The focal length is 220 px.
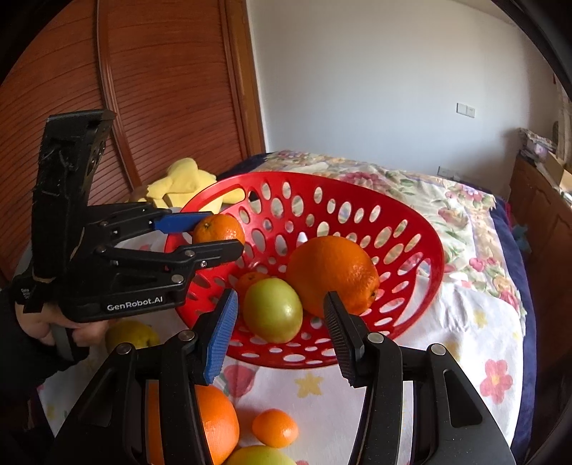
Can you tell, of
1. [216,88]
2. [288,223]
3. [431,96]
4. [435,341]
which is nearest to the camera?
[435,341]

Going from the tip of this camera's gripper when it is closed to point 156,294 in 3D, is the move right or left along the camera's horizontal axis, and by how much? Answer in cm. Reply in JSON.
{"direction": "left", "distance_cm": 6.5}

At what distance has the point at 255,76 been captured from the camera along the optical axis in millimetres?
1723

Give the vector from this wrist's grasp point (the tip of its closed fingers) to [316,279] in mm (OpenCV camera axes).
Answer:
(28, -2, 43)

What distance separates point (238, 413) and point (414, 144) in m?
1.98

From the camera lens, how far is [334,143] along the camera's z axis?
185.3cm

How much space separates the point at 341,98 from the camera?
1546mm

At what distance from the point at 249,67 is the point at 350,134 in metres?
1.14

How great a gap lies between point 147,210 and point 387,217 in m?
0.23

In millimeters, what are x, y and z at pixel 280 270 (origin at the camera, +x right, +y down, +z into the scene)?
(0, 41, 274)

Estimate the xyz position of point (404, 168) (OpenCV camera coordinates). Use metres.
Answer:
(1.082, -0.601, 1.642)

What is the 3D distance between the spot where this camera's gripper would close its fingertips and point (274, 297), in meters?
0.04

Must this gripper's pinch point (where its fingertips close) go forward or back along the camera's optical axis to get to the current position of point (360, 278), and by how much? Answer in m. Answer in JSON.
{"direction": "forward", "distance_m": 0.033}

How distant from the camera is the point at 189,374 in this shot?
6.1 cm

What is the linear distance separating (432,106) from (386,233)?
5.759 feet

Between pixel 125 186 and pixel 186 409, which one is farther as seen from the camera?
pixel 125 186

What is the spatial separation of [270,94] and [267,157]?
1070 mm

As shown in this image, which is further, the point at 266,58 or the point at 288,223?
the point at 266,58

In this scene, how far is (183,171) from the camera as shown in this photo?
2.137 ft

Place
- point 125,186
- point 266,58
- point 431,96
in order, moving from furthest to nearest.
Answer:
point 266,58, point 431,96, point 125,186

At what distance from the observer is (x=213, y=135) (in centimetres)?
99.4

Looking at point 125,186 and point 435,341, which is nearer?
point 435,341

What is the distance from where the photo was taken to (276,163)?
118.0 centimetres

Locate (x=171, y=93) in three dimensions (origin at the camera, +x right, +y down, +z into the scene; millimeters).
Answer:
(-462, -608, 704)

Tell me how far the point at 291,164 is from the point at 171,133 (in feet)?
2.11

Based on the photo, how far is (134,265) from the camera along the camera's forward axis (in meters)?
0.11

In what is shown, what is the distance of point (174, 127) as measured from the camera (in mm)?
790
